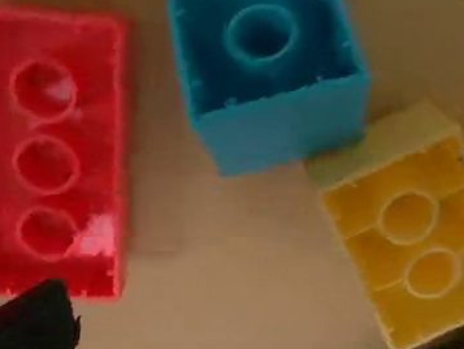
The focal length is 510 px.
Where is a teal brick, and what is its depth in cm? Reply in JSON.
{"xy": [264, 104], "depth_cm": 9.2}
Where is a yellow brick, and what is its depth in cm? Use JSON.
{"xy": [425, 248], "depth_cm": 11.4}
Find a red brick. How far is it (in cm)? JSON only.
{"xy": [79, 190], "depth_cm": 11.4}
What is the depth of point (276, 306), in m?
0.14
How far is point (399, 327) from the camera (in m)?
0.12
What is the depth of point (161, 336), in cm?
14.0
